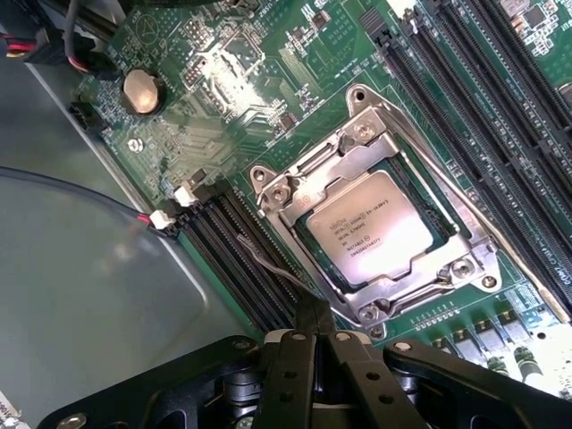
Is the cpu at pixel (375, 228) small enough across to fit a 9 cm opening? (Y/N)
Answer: Y
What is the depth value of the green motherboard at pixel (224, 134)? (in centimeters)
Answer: about 16.7 cm
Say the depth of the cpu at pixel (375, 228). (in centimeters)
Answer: about 14.9 cm
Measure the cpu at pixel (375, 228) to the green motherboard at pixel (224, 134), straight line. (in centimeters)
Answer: about 8.2 cm
